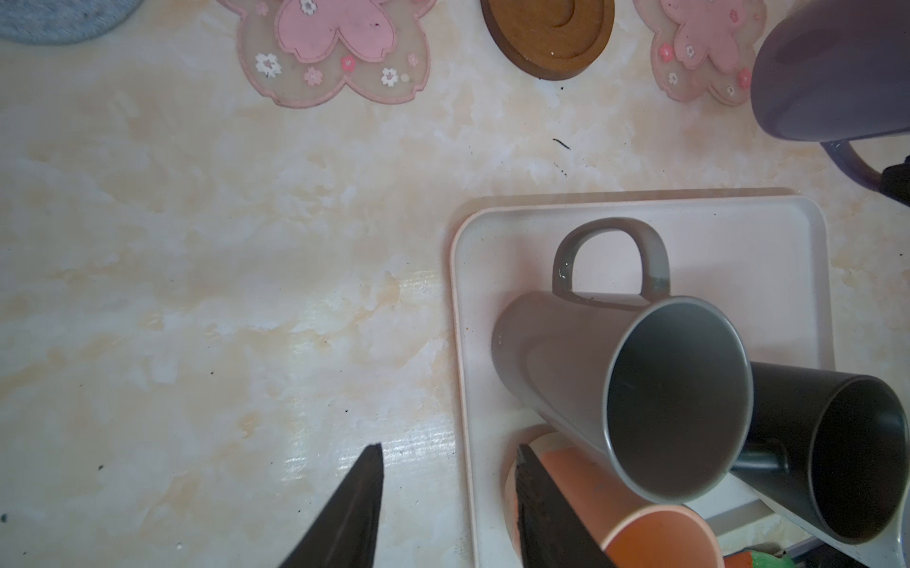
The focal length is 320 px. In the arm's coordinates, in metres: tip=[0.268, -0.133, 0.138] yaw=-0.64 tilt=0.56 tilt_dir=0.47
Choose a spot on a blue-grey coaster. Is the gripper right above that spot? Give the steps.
Blue-grey coaster: at (80, 22)
Spot straight below the gripper: (400, 363)
Error right in the picture ≈ -0.172 m
Error up in the picture ≈ 0.184 m
Picture right, in the arm's axes = (cos(yaw), sin(yaw)) = (cos(-0.64), sin(-0.64)) = (0.802, -0.597)
Picture up, in the arm's axes = (-sin(yaw), cos(yaw)) = (0.597, 0.802)
Move = error right · picture right + error up · picture up = -0.172 · (0.802, -0.597) + 0.184 · (0.597, 0.802) = (-0.028, 0.250) m
Target = tip + move = (0.268, -0.133) + (-0.028, 0.250) = (0.240, 0.117) m
Distance to move = √((-0.028)² + 0.250²) = 0.252 m
Lined up (within 0.02 m)? 0.252 ≥ 0.02, so no
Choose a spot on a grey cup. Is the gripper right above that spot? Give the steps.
Grey cup: at (617, 341)
Spot straight below the gripper: (400, 363)
Error right in the picture ≈ 0.071 m
Error up in the picture ≈ 0.028 m
Picture right, in the arm's axes = (cos(yaw), sin(yaw)) = (cos(-0.64), sin(-0.64)) = (0.802, -0.597)
Picture up, in the arm's axes = (-sin(yaw), cos(yaw)) = (0.597, 0.802)
Move = error right · picture right + error up · picture up = 0.071 · (0.802, -0.597) + 0.028 · (0.597, 0.802) = (0.074, -0.020) m
Target = tip + move = (0.268, -0.133) + (0.074, -0.020) = (0.342, -0.153) m
Distance to move = √(0.074² + (-0.020)²) = 0.077 m
Lined up (within 0.02 m)? 0.077 ≥ 0.02, so no
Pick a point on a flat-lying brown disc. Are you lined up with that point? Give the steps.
Flat-lying brown disc: at (551, 36)
Spot straight below the gripper: (400, 363)
Error right in the picture ≈ 0.112 m
Error up in the picture ≈ 0.226 m
Picture right, in the arm's axes = (cos(yaw), sin(yaw)) = (cos(-0.64), sin(-0.64)) = (0.802, -0.597)
Picture up, in the arm's axes = (-sin(yaw), cos(yaw)) = (0.597, 0.802)
Move = error right · picture right + error up · picture up = 0.112 · (0.802, -0.597) + 0.226 · (0.597, 0.802) = (0.225, 0.114) m
Target = tip + move = (0.268, -0.133) + (0.225, 0.114) = (0.493, -0.019) m
Distance to move = √(0.225² + 0.114²) = 0.252 m
Lined up (within 0.02 m)? 0.252 ≥ 0.02, so no
